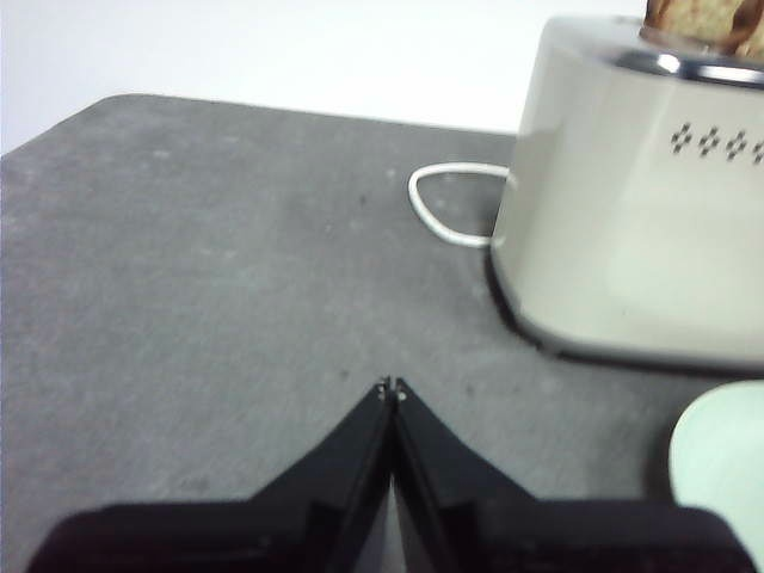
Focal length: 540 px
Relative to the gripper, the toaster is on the right.
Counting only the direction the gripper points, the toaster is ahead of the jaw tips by 17.9 centimetres.
